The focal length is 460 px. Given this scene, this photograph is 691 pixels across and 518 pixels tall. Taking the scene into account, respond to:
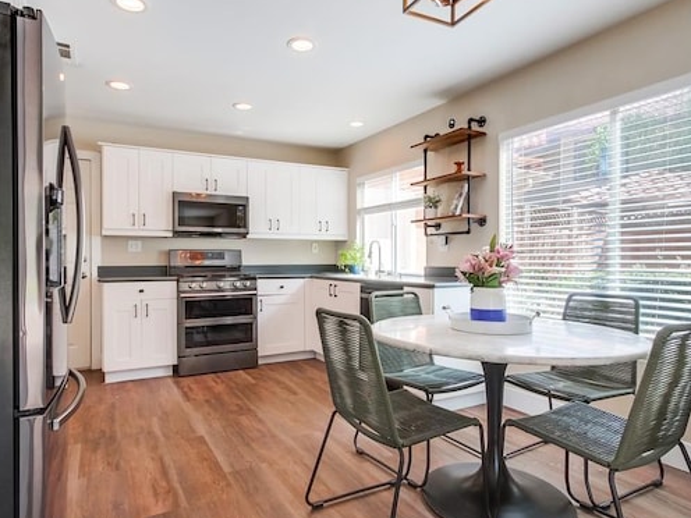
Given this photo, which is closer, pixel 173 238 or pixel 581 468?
pixel 581 468

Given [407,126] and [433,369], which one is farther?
[407,126]

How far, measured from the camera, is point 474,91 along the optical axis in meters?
3.70

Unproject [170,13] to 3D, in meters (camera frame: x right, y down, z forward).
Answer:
(-0.97, -1.37, 2.52)

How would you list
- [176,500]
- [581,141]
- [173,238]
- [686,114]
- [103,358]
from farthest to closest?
[173,238]
[103,358]
[581,141]
[686,114]
[176,500]

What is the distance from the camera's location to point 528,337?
190cm

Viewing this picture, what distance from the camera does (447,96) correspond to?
12.7 ft

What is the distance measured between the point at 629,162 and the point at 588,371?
126 cm

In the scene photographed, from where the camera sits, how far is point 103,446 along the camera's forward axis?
8.67 feet

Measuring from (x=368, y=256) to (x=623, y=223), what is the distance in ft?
9.05

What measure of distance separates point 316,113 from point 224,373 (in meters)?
2.61

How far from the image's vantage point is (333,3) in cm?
244

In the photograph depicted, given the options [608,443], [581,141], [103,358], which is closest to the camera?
[608,443]

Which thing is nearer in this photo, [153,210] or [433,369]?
[433,369]

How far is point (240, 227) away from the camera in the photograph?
4763 mm

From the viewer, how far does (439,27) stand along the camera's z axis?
8.83 feet

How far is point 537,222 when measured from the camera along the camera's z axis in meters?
3.28

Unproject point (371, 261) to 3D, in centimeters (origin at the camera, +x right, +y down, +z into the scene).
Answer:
(28, 2, 508)

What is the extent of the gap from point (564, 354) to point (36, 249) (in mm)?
1677

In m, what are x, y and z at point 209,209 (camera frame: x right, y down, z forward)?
(-1.39, -0.51, 4.64)

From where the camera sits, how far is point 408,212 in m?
4.62

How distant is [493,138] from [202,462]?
9.85ft

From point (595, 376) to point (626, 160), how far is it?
130 centimetres
